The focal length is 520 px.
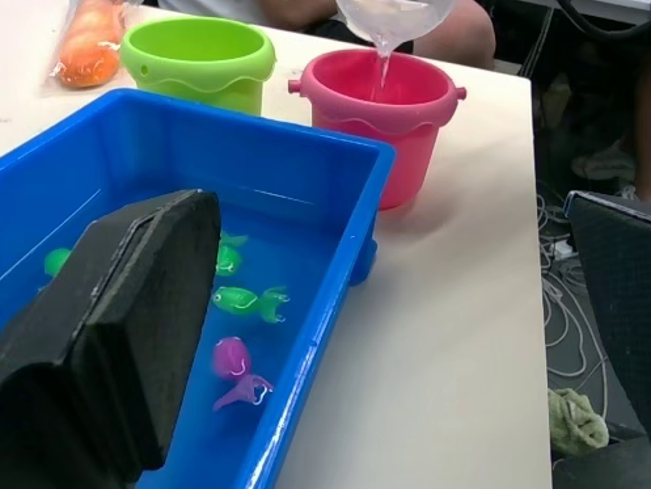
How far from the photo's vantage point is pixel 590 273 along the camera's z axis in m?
0.089

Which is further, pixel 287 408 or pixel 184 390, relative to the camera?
pixel 287 408

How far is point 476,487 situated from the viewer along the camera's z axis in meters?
0.226

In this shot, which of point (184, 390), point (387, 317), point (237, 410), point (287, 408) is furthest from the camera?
point (387, 317)

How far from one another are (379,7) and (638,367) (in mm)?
325

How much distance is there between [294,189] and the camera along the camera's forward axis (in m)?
0.328

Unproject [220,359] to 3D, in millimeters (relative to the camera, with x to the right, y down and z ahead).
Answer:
(-48, 53, 242)

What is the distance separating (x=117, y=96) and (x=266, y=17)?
682mm

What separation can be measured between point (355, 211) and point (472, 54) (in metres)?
0.688

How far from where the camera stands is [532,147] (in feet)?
1.597

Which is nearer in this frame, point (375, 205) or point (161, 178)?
point (375, 205)

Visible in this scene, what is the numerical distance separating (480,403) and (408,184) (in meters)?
0.170

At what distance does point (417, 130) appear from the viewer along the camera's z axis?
0.335 meters

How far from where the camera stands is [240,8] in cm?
92.8

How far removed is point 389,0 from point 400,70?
2.58 inches

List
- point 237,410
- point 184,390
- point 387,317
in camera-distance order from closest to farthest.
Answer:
point 184,390 → point 237,410 → point 387,317

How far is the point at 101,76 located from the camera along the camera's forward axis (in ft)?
1.665

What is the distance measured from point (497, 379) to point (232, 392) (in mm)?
140

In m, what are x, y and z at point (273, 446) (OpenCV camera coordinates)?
(-0.017, 0.064, 0.166)

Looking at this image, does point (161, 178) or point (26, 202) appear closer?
point (26, 202)

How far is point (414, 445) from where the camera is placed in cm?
23.9

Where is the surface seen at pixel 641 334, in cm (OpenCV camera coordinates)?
(4.6, 1.3, 7.2)

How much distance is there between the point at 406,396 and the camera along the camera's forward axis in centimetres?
25.9
